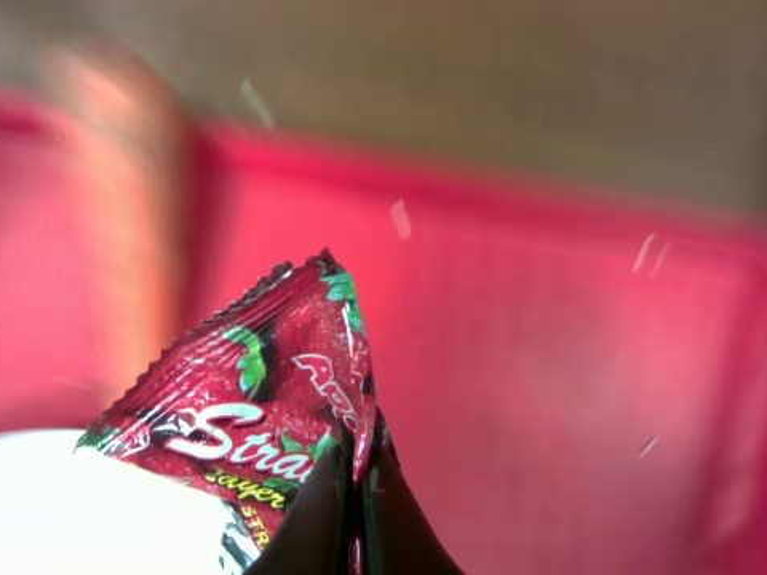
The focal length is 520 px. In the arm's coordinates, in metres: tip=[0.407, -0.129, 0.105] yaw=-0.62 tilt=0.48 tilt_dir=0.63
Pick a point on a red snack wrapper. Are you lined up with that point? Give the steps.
Red snack wrapper: pixel (267, 398)
Going straight down, the gripper lands at: (311, 369)
Offset right in the image ≈ -0.017 m
Offset up in the image ≈ 0.011 m (measured parallel to the ground, though from here the point appears below the landing spot)
Image right, in the arm's axes = (cos(yaw), sin(yaw)) = (cos(-0.62), sin(-0.62)) = (0.814, -0.581)
Image up, in the arm's axes = (-sin(yaw), cos(yaw)) = (0.581, 0.814)
Move = offset right × image right + offset up × image up = -0.017 × (0.814, -0.581) + 0.011 × (0.581, 0.814) = (-0.007, 0.019) m
Goal = tip + move = (0.407, -0.129) + (-0.007, 0.019) = (0.400, -0.110) m
Length of the move = √((-0.007)² + 0.019²) = 0.02025 m
Lined up (within 0.02 m)? 0.02025 ≥ 0.02, so no
